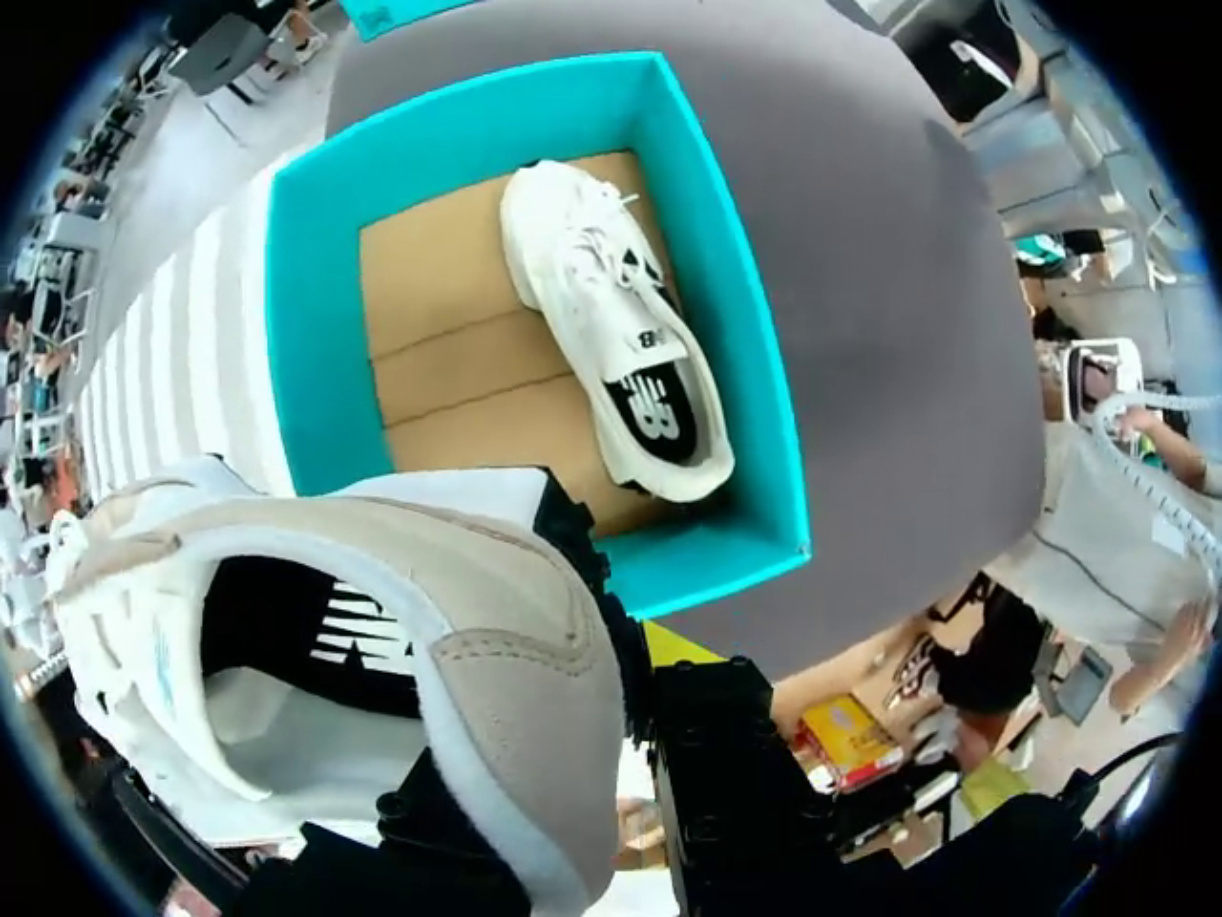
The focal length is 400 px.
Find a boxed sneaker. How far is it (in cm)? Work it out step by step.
Location: (611, 325)
Edge pixels: (566, 356), (671, 306)
Size in the image = √((671 − 566)² + (356 − 306)²) = 116 px
Physical size ≈ 7.2 cm
Distance from the camera = focal length × physical size / size in the image = 400 × 7.2 / 116 = 24.8 cm
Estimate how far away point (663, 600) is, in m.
0.221
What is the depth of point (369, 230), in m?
0.294
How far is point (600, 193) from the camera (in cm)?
23.9
